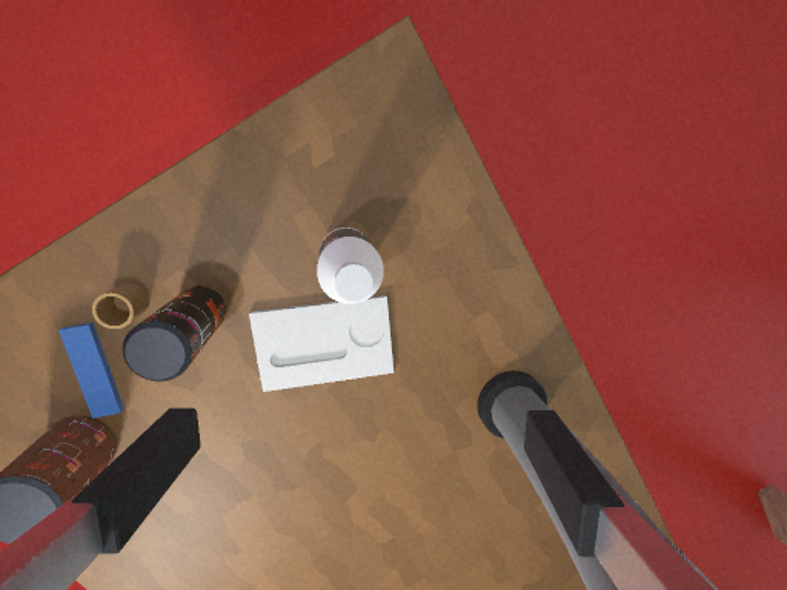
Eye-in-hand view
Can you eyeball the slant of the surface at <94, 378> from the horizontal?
Approximately 0 deg
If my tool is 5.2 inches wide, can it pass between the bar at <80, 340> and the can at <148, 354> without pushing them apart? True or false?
False
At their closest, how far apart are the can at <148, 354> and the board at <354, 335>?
Approximately 1.0 inches
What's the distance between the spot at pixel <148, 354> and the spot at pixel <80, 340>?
Approximately 6.9 inches
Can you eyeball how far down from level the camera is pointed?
Approximately 73 deg
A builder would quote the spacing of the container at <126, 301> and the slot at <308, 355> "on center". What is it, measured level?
Approximately 7.9 inches
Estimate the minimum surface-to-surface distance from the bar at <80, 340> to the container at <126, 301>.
Approximately 1.1 inches
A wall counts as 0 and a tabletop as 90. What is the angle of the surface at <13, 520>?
Approximately 90 deg
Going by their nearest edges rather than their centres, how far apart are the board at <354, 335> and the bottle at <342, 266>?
Approximately 0.9 inches
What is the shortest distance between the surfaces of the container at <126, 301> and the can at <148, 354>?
Approximately 1.1 inches
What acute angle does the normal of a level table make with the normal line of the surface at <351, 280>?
Approximately 0 deg
